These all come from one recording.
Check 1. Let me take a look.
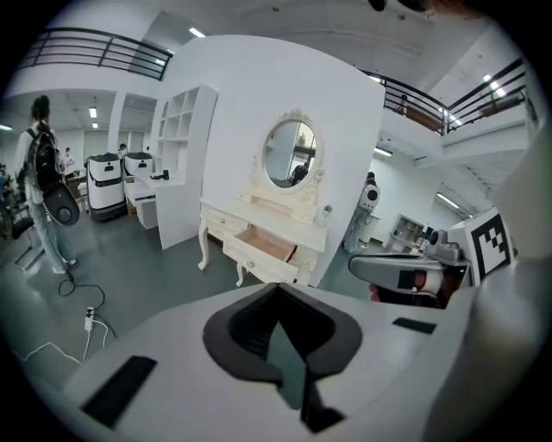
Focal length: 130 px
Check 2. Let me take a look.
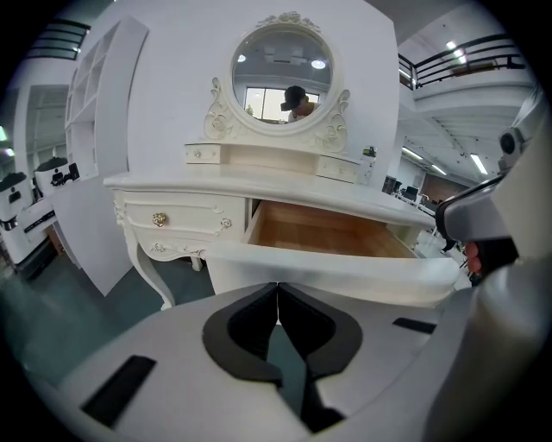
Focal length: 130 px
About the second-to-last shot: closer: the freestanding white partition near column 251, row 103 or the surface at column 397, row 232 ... the freestanding white partition near column 251, row 103
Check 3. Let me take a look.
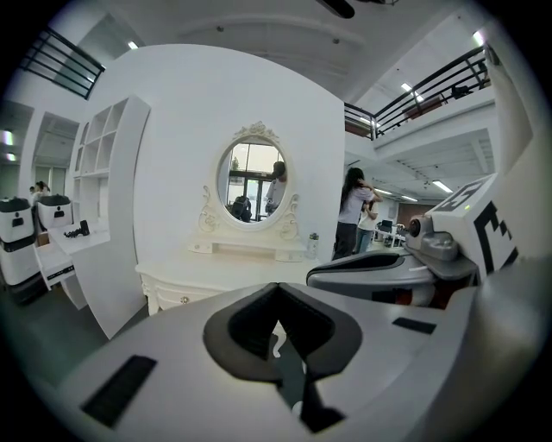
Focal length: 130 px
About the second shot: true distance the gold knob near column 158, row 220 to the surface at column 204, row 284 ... 28.1 inches
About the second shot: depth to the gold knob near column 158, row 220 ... 9.4 inches
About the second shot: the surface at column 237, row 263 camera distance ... 4.3 inches
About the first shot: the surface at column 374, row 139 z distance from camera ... 29.1 inches
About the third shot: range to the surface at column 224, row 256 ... 28.6 inches
